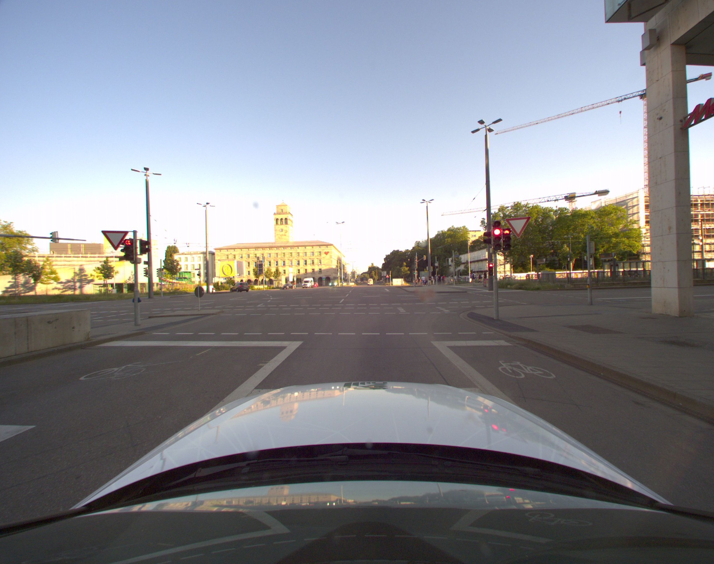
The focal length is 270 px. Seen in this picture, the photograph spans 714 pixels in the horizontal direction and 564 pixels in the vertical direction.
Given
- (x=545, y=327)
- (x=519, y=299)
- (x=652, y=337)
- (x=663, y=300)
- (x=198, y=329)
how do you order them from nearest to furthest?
(x=652, y=337)
(x=545, y=327)
(x=198, y=329)
(x=663, y=300)
(x=519, y=299)

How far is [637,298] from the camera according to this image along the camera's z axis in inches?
631

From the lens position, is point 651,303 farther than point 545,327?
Yes

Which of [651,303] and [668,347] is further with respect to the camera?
[651,303]

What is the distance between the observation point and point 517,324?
8682 millimetres

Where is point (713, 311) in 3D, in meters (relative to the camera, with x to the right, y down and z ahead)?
(12.76, 1.10, 9.71)

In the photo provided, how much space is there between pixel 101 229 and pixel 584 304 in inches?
842

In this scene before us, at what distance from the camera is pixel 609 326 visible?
311 inches

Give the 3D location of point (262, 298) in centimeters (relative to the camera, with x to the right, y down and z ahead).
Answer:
(-904, 161, 2417)

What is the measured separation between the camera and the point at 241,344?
21.5 feet

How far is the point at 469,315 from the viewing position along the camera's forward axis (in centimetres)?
1110

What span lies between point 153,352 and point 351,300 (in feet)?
45.2

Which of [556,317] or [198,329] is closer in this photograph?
[198,329]

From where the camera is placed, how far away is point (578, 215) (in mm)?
67999

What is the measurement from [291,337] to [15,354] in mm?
5339

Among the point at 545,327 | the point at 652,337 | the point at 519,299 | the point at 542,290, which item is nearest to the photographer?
the point at 652,337

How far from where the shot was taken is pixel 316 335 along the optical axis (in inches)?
298

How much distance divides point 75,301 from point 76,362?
35079 millimetres

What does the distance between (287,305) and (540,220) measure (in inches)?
3196

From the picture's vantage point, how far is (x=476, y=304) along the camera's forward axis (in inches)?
596

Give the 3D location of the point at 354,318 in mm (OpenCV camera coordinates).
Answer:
(-302, 1519, 10758)

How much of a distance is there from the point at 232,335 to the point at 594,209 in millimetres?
94282

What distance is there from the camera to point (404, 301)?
1742 cm
